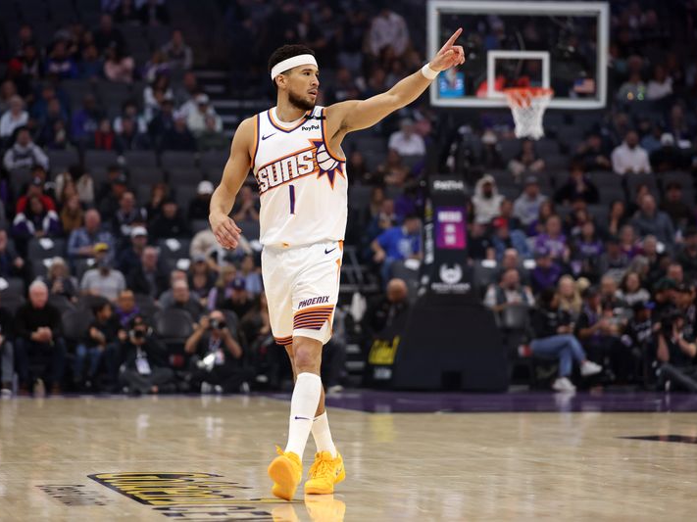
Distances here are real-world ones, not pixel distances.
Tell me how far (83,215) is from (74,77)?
4.33m

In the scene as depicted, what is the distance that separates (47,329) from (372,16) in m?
12.0

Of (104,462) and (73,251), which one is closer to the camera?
(104,462)

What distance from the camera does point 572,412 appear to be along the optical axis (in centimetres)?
1293

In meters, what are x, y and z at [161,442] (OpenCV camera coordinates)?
(-1.39, 1.34, 9.49)

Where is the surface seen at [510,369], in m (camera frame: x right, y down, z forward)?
(2.26, 1.52, 17.91)

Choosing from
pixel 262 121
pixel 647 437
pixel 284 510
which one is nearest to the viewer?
pixel 284 510

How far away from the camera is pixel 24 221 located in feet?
60.8

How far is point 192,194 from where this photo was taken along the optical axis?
19745 mm

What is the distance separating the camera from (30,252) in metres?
18.2

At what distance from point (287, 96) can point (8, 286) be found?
37.3 feet

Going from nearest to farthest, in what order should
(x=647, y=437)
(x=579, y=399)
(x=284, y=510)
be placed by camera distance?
(x=284, y=510) < (x=647, y=437) < (x=579, y=399)

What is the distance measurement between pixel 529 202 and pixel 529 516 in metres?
15.2

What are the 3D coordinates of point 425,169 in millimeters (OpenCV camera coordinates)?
(1028, -1210, 17018)

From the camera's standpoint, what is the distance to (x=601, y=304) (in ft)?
60.0

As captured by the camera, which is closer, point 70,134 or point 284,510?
point 284,510

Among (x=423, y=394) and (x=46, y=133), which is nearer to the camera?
(x=423, y=394)

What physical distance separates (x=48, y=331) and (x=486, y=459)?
955 centimetres

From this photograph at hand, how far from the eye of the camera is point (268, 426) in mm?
11139

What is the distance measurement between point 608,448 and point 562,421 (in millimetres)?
2616

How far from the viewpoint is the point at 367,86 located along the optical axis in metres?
23.3

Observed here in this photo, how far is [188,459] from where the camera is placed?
26.9 feet

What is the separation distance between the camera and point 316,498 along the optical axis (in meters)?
6.39
